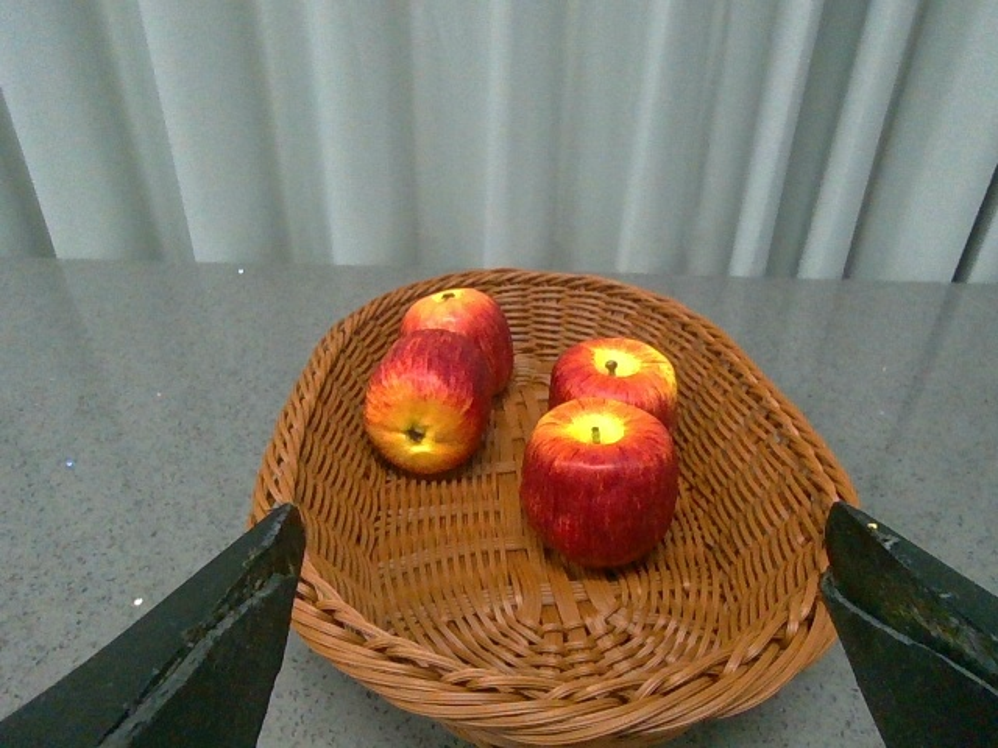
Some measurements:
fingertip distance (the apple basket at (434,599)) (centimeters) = 17.4
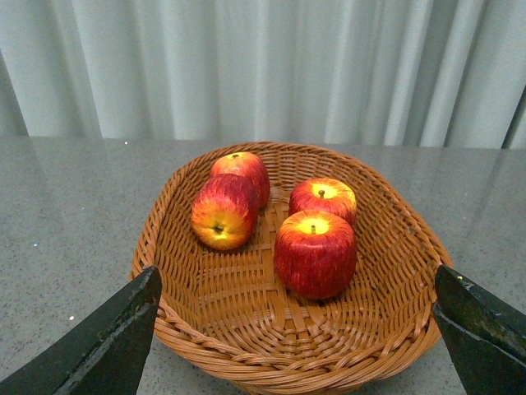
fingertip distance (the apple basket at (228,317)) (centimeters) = 17.2
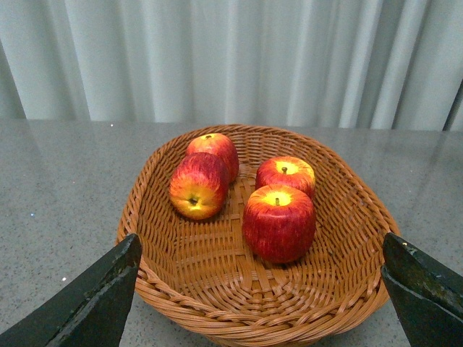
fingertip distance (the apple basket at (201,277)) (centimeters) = 17.2
